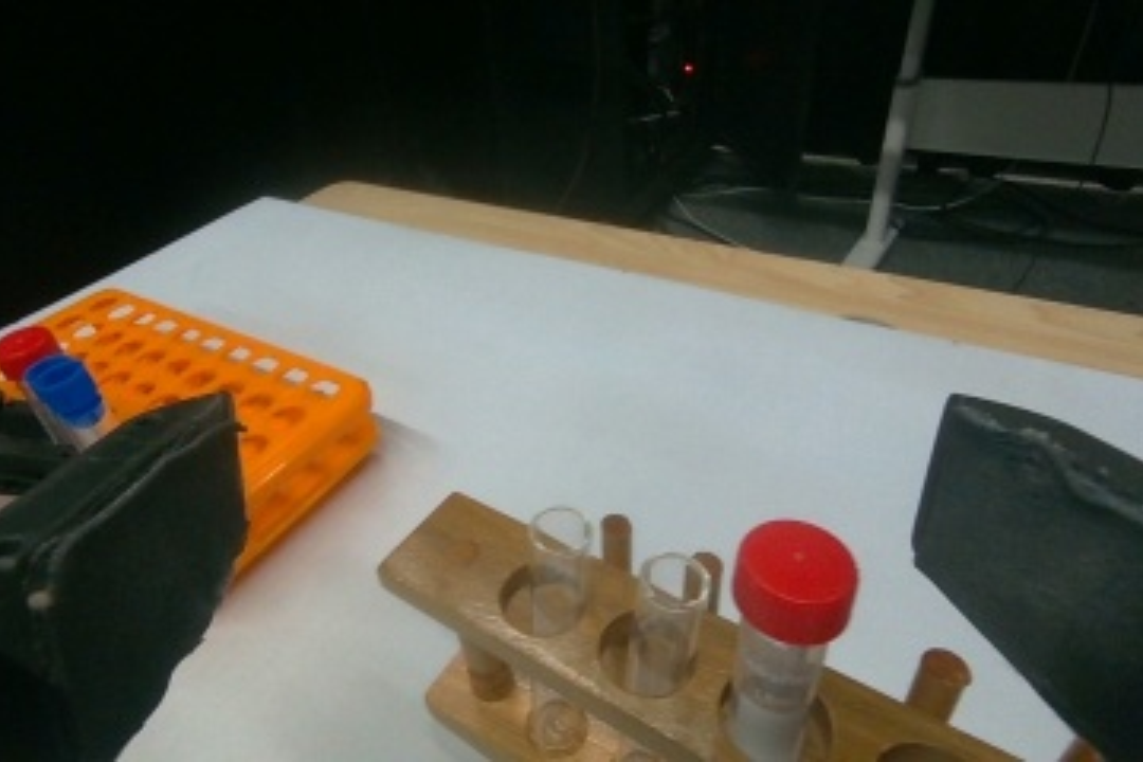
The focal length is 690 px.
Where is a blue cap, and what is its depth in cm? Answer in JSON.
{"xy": [55, 379], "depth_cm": 22.8}
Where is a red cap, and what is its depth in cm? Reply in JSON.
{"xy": [795, 576], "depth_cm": 12.1}
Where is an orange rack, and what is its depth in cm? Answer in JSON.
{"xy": [160, 357], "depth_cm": 37.9}
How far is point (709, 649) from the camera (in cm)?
16.0
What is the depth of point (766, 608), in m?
0.121
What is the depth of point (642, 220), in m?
1.826
